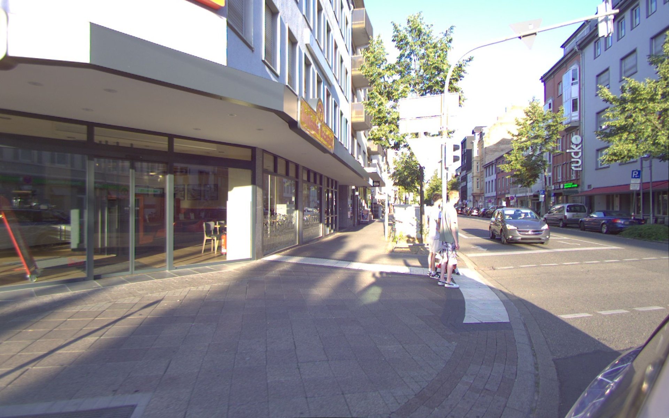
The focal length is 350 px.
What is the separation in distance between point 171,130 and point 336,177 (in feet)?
38.6

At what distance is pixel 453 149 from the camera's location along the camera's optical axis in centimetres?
844

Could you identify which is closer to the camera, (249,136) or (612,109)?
(249,136)

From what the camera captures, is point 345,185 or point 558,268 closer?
point 558,268

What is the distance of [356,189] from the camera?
26.7 metres

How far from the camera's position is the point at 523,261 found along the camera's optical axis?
31.3 ft

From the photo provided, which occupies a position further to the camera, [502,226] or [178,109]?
[502,226]

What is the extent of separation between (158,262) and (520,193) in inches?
1912

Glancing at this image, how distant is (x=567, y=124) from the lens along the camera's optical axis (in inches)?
1173

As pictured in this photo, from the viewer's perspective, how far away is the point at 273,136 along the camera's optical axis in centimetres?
747

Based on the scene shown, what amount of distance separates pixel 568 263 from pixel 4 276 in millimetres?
12222

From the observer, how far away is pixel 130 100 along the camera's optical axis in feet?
16.4

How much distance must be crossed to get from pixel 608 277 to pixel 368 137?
345 inches

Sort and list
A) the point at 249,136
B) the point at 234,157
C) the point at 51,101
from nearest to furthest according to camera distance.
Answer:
the point at 51,101
the point at 249,136
the point at 234,157

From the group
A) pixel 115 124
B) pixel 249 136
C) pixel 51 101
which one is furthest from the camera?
pixel 249 136

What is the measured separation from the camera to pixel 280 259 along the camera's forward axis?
8240mm

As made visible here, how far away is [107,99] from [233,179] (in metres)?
3.72

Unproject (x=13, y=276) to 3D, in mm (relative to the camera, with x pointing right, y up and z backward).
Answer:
(-5456, -1180, -5967)

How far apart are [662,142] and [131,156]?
2210cm

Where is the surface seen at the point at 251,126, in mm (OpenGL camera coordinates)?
(-1485, 1434, -6547)

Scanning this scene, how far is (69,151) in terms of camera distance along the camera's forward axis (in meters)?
5.67

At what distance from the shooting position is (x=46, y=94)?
15.6ft

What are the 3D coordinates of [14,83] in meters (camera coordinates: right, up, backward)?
(-4.00, 1.48, -4.38)
